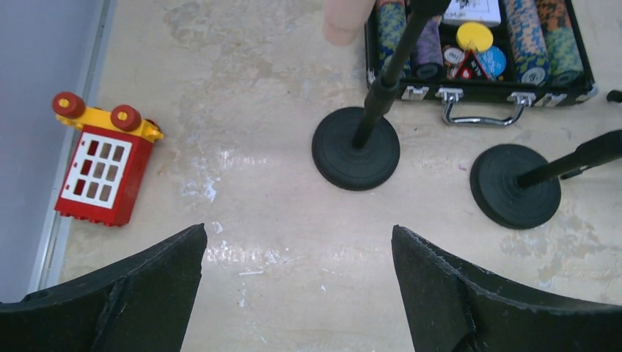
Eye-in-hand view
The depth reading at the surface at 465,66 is 0.422 m.
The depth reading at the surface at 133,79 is 0.412 m.
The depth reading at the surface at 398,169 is 0.396 m.
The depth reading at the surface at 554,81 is 0.419 m.
